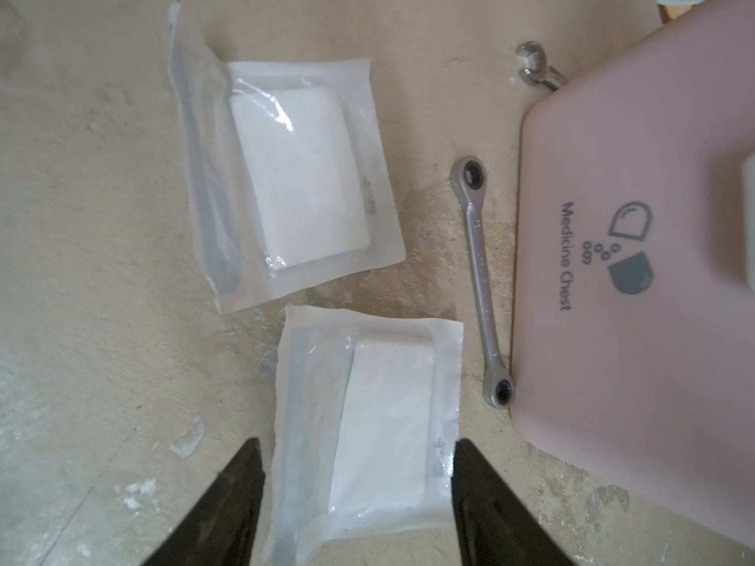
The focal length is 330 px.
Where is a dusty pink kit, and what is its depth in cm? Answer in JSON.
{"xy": [656, 313], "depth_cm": 13.9}
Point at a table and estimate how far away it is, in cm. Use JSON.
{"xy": [40, 286], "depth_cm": 11.5}
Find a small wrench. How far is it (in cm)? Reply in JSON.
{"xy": [483, 266], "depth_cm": 19.8}
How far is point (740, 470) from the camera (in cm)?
11.1
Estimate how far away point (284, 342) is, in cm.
14.5
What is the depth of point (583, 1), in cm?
27.0
